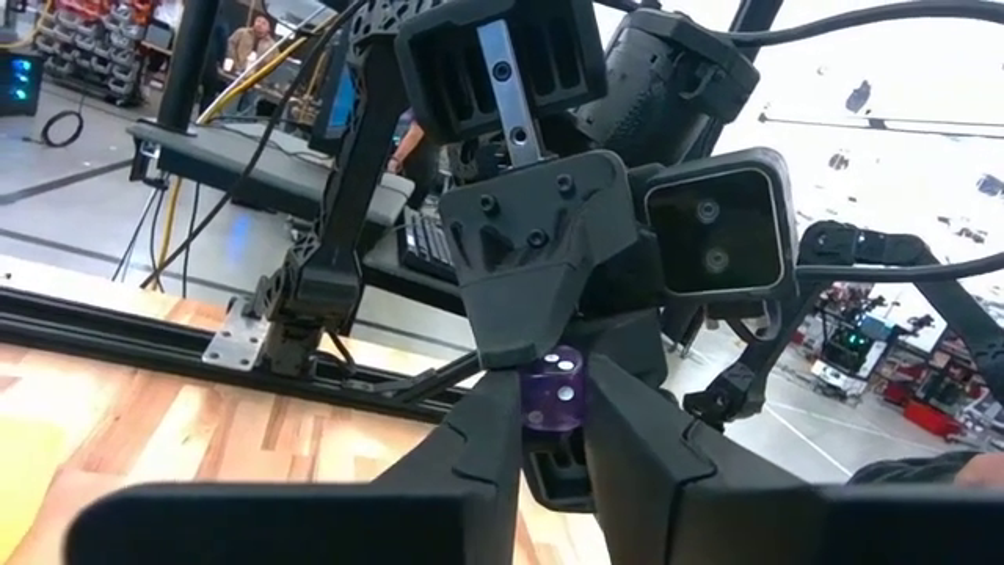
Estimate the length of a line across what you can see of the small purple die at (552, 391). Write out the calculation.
True size ≈ 1.7 cm
Endpoints: (552, 350), (552, 432)
Size in pixels = 432 − 350 = 82 px
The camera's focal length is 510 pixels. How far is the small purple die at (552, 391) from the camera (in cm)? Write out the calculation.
Distance = focal length × true size / size in pixels = 510 × 1.7 / 82 = 10.6 cm
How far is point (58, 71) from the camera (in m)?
4.622
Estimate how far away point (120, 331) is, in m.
0.530
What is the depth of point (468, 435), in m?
0.069
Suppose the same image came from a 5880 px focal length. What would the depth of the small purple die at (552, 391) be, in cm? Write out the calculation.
Distance = focal length × true size / size in pixels = 5880 × 1.7 / 82 = 121.9 cm
